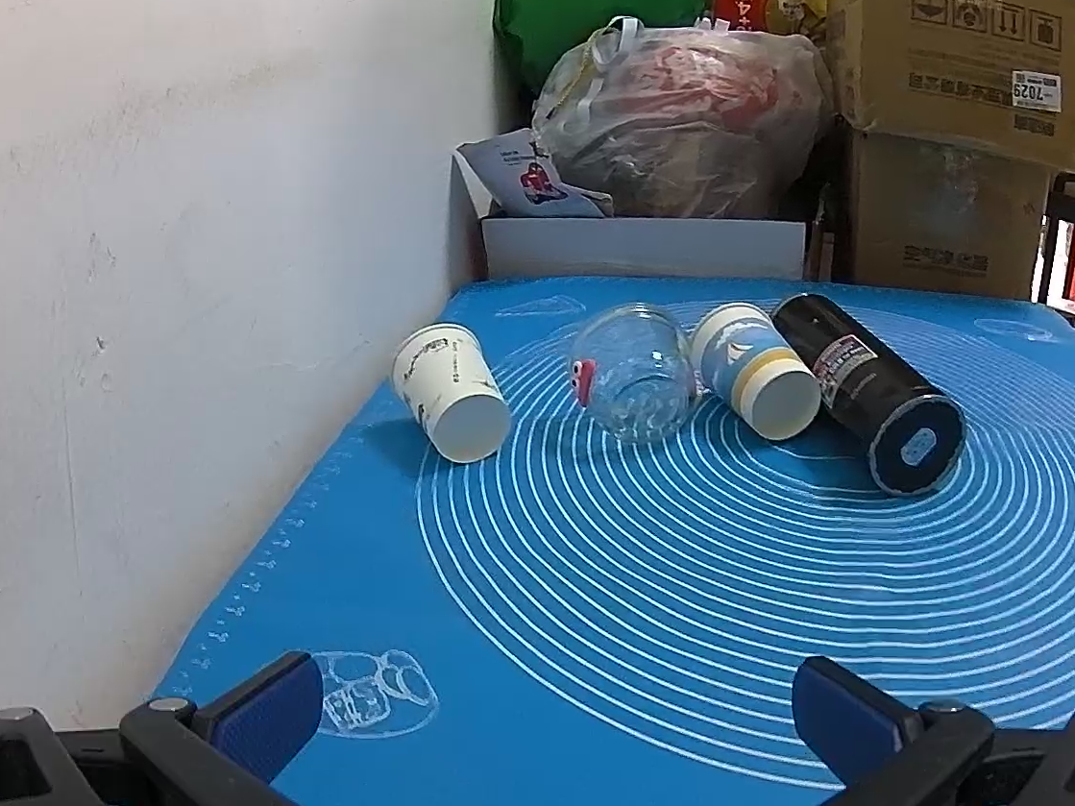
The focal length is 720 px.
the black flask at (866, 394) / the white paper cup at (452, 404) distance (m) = 0.24
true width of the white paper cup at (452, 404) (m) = 0.06
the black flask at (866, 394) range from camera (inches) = 15
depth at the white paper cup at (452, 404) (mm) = 419
